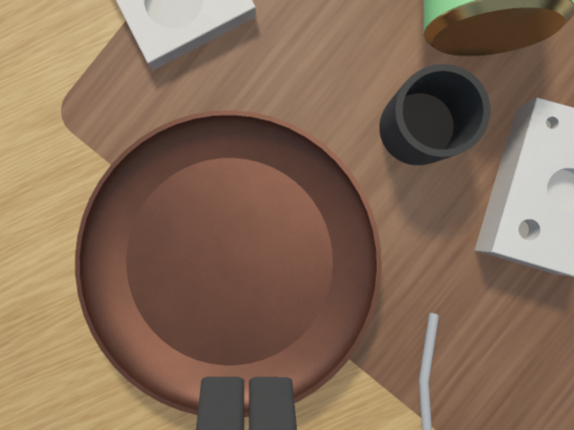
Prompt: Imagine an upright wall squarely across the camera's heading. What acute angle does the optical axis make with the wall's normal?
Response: 87 degrees

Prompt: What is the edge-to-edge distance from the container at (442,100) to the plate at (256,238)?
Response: 0.027 metres

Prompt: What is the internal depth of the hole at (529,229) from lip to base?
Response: 0.011 metres

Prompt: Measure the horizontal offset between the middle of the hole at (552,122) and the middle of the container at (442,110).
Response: 0.062 metres

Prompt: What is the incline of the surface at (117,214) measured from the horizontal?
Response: 21 degrees

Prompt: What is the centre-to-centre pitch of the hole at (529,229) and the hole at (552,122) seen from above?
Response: 0.057 metres

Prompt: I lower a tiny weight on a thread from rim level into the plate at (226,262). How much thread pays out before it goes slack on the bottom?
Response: 0.014 metres

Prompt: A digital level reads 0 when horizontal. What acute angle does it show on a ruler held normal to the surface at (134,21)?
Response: 90 degrees

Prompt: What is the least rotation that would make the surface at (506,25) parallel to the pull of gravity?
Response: 0 degrees

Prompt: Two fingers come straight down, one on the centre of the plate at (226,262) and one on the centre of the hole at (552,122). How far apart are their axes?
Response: 0.184 metres

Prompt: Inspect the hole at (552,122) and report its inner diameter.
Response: 0.007 metres

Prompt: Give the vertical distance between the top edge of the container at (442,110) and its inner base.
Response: 0.036 metres

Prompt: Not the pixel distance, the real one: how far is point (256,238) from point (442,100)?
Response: 0.129 metres

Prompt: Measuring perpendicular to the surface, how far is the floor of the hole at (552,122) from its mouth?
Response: 0.007 metres

